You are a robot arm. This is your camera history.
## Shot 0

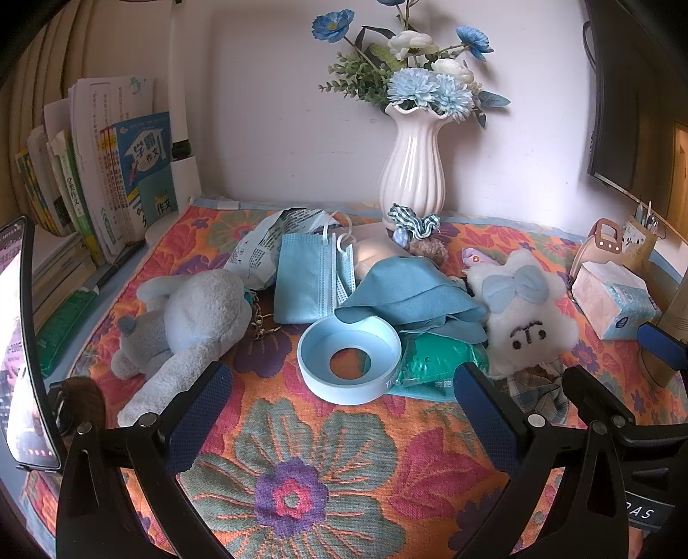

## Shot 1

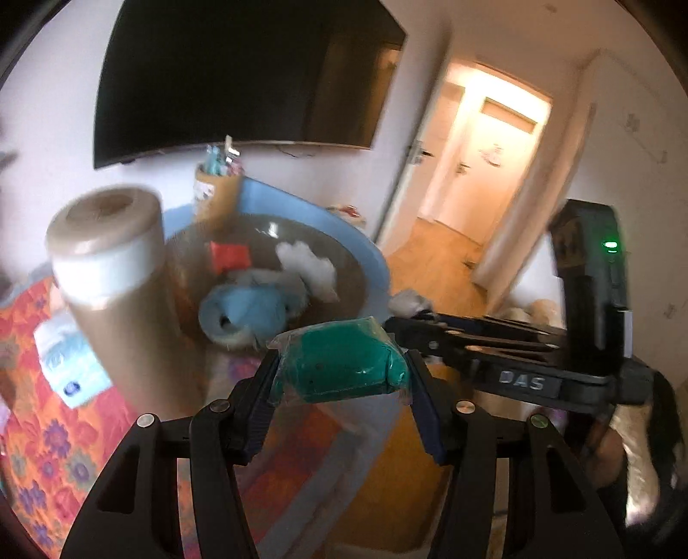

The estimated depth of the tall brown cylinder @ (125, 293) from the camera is 93 millimetres.
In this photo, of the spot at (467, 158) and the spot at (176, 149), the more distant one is the spot at (467, 158).
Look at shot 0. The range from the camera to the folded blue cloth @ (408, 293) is 183 millimetres.
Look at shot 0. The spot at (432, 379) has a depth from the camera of 150 millimetres.
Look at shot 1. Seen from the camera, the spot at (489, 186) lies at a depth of 2967 millimetres.
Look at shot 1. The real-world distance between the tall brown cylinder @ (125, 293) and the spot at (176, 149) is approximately 361 millimetres.
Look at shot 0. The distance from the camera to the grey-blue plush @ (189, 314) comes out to 144 millimetres.
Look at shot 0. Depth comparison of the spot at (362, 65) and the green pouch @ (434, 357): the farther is the spot at (362, 65).
